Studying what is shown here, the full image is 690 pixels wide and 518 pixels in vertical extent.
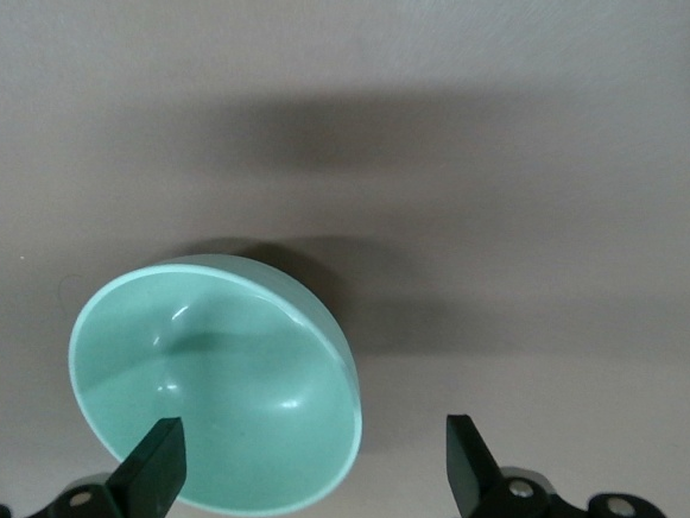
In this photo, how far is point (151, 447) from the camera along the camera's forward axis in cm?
12.9

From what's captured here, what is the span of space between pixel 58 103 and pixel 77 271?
0.293ft

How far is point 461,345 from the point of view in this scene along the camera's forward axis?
0.231m

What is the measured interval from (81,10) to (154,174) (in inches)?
2.96

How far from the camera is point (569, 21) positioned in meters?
0.172

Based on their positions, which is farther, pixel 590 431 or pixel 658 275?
pixel 590 431

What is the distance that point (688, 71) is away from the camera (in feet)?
0.562

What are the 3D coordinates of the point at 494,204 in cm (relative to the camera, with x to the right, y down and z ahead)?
(6.6, -2.4, 20.2)

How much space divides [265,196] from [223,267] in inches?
1.88

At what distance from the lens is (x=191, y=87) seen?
0.204 m

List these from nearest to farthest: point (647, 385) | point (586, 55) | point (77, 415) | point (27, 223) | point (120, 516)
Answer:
point (120, 516)
point (586, 55)
point (647, 385)
point (27, 223)
point (77, 415)

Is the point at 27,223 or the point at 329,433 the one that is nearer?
the point at 329,433

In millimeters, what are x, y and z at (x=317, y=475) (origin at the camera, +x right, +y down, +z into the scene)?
(-13, 104, 219)

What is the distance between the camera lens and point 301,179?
0.213m

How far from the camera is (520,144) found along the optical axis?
0.626 feet

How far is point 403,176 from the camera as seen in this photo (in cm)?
20.4

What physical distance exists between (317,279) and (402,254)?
4.4cm

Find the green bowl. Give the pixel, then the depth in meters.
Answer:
(219, 387), 0.255 meters
